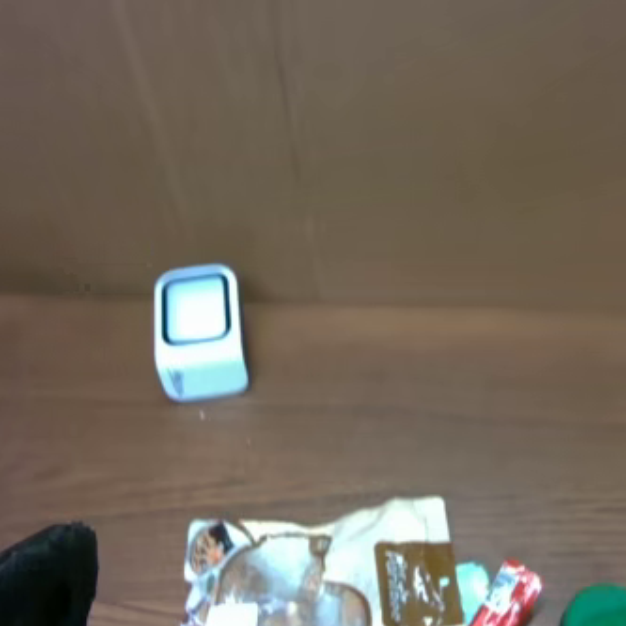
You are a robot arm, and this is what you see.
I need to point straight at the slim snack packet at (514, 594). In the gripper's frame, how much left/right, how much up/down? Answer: It's 9.3cm right and 30.2cm down.
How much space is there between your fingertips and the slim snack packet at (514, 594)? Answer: Looks like 41.5cm.
